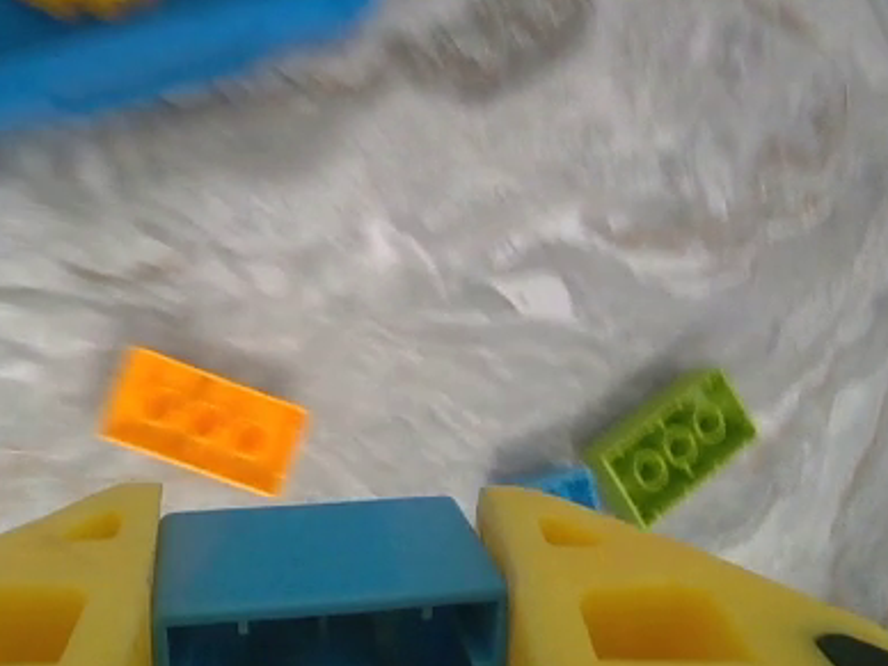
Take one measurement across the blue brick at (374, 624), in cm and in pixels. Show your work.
Real span: about 2.9 cm
Endpoints: (156, 624), (504, 624)
Span in the image = 504 - 156 = 348 px
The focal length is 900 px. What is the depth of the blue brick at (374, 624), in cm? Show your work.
Distance from the camera = focal length * real span / span in the image = 900 * 2.9 / 348 = 7.5 cm
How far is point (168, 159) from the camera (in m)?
0.33
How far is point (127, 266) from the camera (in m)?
0.32
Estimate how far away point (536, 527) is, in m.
0.08
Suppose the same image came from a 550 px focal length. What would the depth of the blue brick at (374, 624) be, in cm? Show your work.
Distance from the camera = focal length * real span / span in the image = 550 * 2.9 / 348 = 4.6 cm
